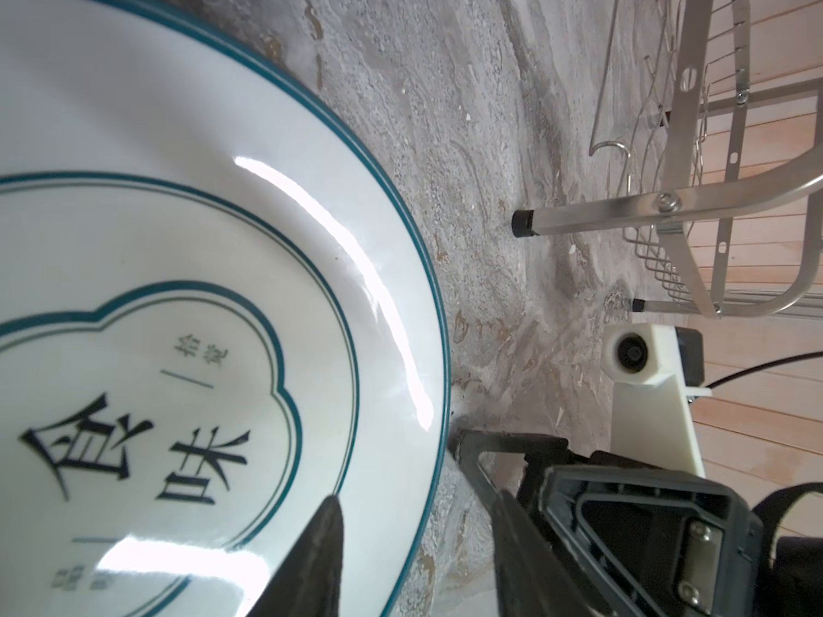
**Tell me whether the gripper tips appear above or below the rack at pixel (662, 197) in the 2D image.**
below

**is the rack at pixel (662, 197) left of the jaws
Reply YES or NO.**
NO

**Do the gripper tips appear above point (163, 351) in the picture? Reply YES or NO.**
NO

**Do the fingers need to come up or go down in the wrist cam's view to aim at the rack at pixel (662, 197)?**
up

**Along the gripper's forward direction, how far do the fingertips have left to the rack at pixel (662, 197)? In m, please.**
approximately 0.109 metres

